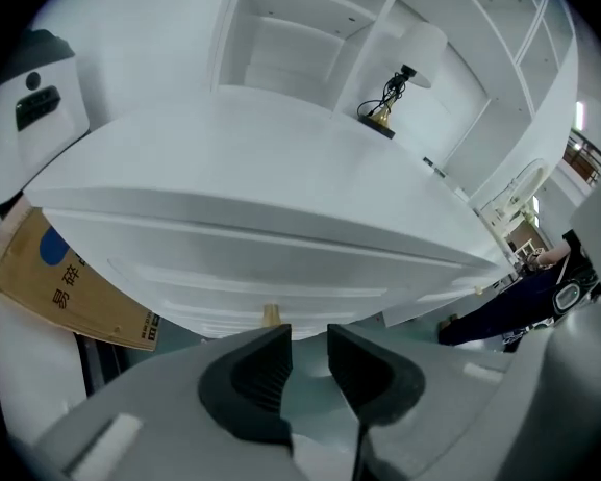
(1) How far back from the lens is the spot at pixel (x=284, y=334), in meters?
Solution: 0.090 meters or so.
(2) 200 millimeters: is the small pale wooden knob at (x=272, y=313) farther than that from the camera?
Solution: no
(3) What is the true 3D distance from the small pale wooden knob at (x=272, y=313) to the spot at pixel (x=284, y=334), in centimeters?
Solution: Around 5.7 centimeters.
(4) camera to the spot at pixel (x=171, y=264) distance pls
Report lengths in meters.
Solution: Close to 0.089 meters.
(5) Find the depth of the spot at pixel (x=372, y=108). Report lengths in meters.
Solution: Around 0.426 meters.
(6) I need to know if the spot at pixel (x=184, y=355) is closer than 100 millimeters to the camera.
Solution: yes
